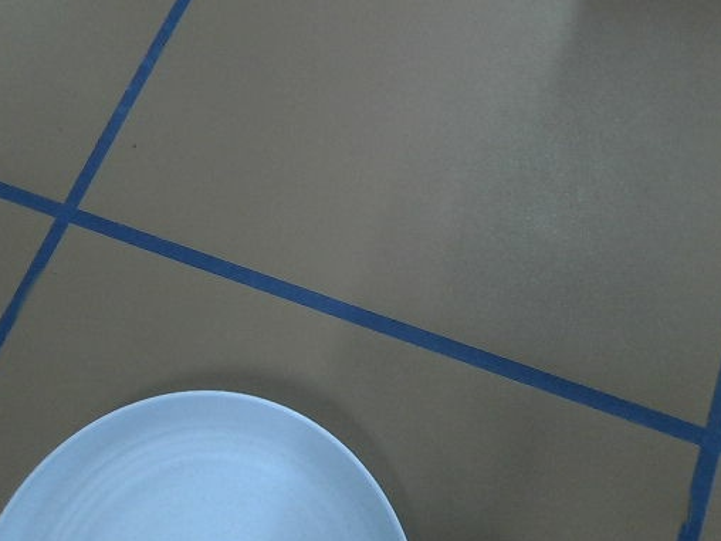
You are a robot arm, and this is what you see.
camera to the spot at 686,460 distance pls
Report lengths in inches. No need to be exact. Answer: About 13 in.
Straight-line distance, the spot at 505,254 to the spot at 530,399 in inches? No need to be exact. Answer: About 3 in.
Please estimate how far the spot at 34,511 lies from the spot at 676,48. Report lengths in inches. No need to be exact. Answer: About 18 in.
